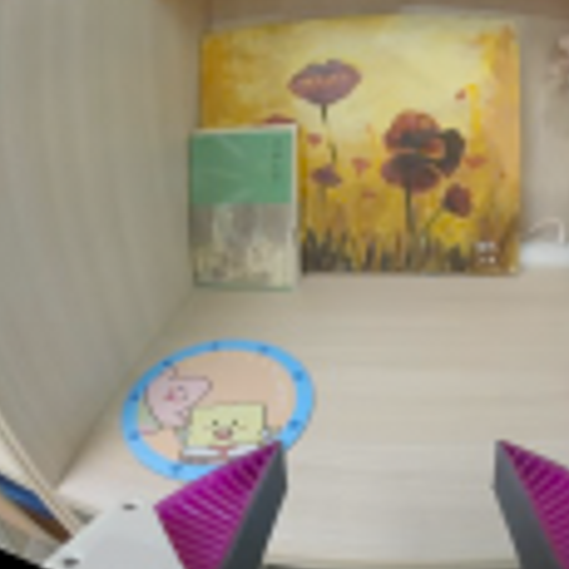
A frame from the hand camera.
**Estimate depth: pixel (x=482, y=2). Report lengths in mm. Roughly is fine.**
513 millimeters

**In terms of distance from the camera, does pixel (x=418, y=343) exceed the flower painting located at (x=363, y=150)? Return a boolean.**
False

**Give me the direct distance from the pale wooden desk located at (x=423, y=383) to the green book located at (x=244, y=205). Report lengths in mm. Roughly is fine.**
364 millimeters

